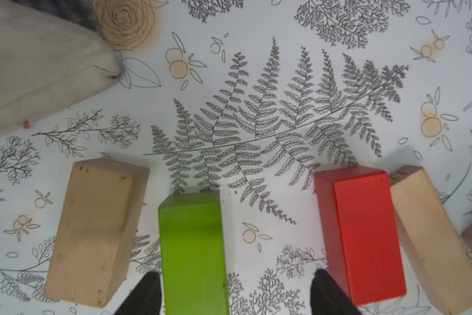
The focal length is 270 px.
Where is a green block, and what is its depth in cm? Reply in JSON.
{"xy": [189, 213], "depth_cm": 12.8}
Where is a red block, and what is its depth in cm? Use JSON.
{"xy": [352, 189], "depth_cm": 13.2}
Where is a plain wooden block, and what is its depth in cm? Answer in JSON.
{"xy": [429, 238], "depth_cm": 14.7}
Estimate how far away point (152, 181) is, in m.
0.156
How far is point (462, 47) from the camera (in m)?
0.166
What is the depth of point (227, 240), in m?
0.157
